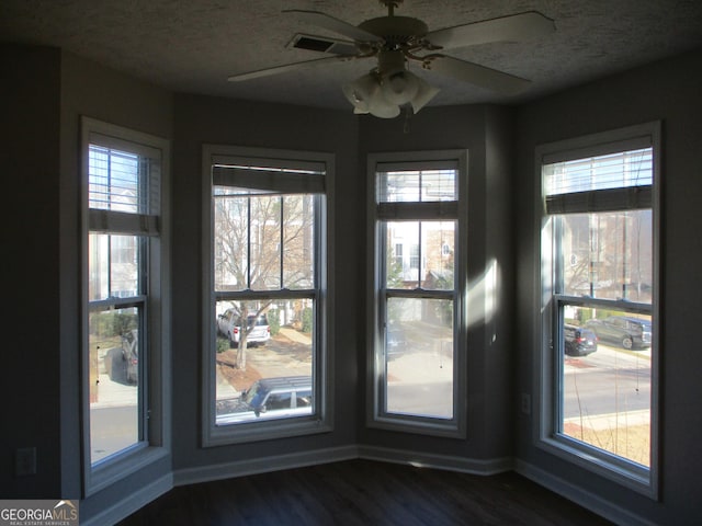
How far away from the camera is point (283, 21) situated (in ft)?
7.76

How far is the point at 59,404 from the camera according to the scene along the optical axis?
8.96 ft

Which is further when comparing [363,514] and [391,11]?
[363,514]

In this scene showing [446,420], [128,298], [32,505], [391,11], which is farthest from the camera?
[446,420]

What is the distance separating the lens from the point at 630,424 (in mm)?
3092

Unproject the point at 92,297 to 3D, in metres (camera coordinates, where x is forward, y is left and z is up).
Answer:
(3.01, 1.45, -0.19)

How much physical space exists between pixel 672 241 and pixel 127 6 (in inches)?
111

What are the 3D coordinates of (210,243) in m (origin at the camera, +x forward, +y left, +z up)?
(3.59, 0.94, 0.13)

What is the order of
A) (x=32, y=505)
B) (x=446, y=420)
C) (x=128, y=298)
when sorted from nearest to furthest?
(x=32, y=505), (x=128, y=298), (x=446, y=420)

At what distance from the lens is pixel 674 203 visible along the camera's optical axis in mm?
2789

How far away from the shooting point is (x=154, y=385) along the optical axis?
3.41m

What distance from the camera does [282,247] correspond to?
384 cm

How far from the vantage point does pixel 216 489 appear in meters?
3.48

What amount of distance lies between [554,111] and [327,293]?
1973 millimetres

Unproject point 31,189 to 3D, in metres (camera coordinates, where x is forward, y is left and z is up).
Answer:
(2.68, 1.60, 0.37)

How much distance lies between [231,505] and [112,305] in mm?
1405

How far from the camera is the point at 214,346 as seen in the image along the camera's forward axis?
365 cm

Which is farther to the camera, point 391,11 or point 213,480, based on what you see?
point 213,480

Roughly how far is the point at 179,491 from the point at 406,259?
7.16 ft

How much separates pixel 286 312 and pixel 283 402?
661 millimetres

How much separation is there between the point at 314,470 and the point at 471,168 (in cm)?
240

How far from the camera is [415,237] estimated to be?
12.9ft

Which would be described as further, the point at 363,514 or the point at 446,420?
the point at 446,420
